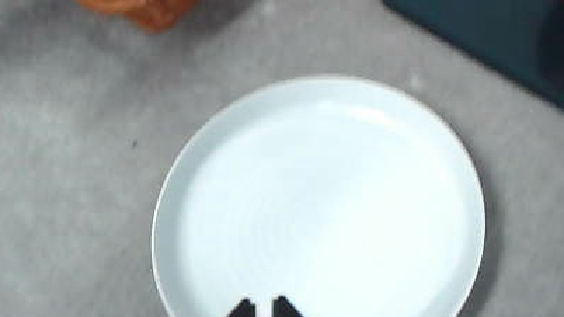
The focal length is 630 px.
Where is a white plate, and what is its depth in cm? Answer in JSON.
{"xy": [326, 192], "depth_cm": 37.4}
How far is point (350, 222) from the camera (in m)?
0.361
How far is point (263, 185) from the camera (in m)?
0.385
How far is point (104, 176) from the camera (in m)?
0.423
